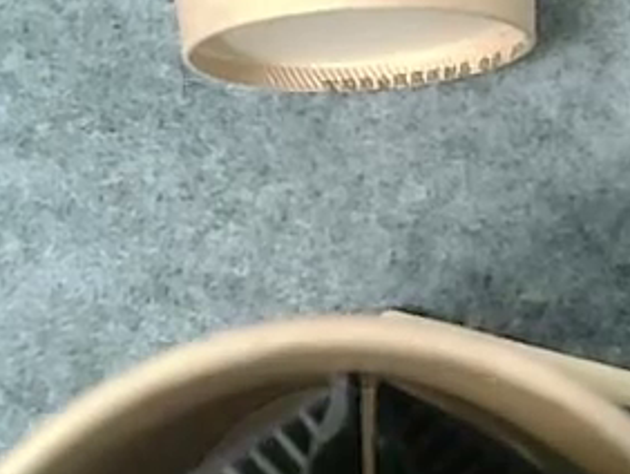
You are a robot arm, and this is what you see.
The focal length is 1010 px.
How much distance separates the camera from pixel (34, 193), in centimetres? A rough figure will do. 19 cm
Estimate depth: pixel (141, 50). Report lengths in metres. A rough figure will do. 0.19 m
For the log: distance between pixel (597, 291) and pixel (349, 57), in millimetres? 56 mm
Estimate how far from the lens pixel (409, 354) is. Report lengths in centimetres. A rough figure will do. 12 cm
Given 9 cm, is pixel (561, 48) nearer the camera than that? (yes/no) no
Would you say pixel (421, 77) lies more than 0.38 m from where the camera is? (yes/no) no
